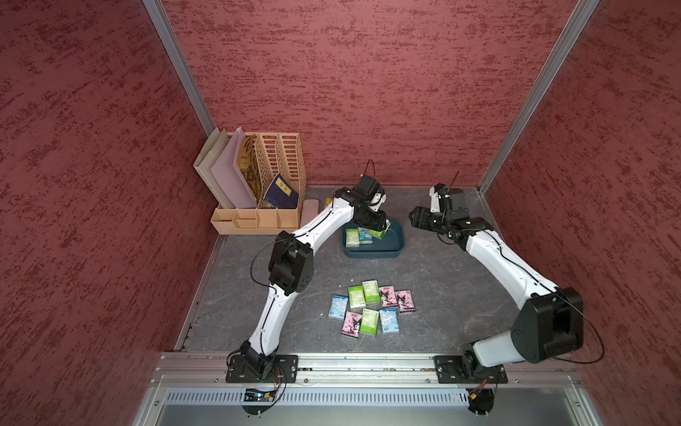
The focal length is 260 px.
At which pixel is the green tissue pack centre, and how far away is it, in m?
(371, 288), 0.884 m
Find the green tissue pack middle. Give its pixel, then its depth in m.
(356, 298), 0.868 m
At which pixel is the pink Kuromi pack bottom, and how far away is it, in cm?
(352, 322), 81.9 cm
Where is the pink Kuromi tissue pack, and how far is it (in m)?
(388, 299), 0.867 m
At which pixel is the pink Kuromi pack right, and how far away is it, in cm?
(404, 299), 86.8 cm
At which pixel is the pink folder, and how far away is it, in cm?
(235, 190), 102.3 cm
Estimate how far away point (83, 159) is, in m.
0.544
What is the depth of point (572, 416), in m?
0.701
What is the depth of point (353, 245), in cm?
101.1
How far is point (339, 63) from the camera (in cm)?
83.9
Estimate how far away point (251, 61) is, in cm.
83.5
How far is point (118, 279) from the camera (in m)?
0.629
